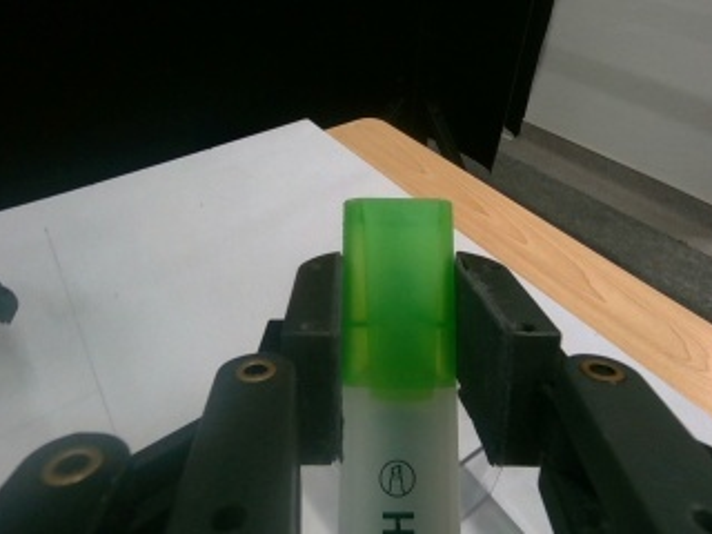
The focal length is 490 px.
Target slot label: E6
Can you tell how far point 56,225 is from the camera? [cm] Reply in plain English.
Approximately 42.6 cm.
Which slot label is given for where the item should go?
The item should go to slot E6.
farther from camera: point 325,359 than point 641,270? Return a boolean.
False
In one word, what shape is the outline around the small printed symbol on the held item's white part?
Circle
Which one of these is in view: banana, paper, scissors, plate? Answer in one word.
Paper
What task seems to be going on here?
The gripper is holding a pen-like item with a green cap above a paper-covered table.
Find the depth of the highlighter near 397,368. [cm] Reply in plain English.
8.4 cm.
